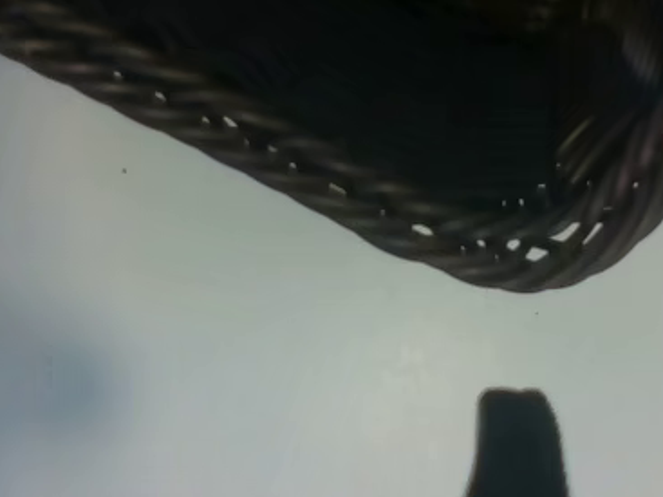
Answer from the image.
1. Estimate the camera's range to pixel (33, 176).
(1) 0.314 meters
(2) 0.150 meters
(1)
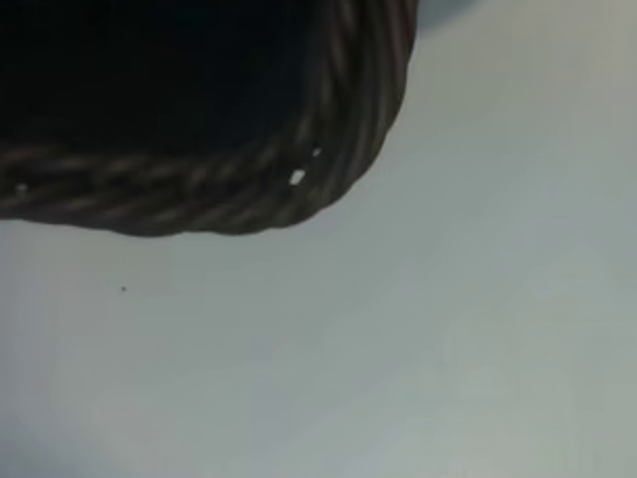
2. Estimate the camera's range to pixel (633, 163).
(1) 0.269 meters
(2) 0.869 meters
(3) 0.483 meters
(1)
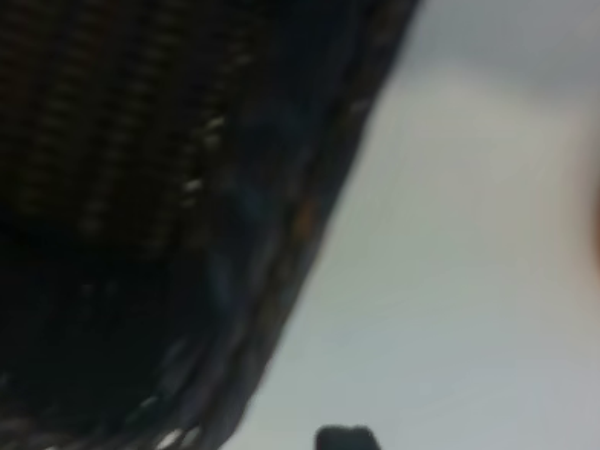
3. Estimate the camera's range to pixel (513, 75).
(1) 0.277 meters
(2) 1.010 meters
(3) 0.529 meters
(1)
